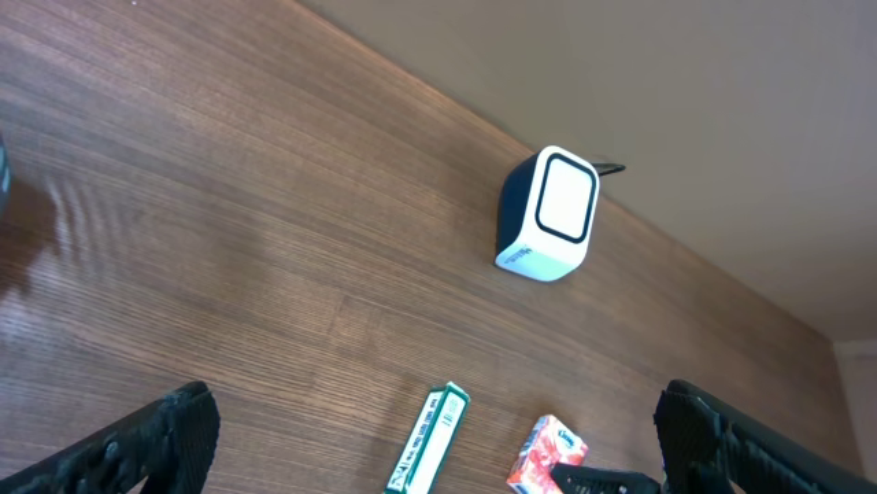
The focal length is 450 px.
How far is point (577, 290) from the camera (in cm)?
53.8
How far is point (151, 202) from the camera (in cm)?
33.2
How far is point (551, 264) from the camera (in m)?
0.469
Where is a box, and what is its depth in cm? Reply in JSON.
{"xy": [443, 412], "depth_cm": 36.0}
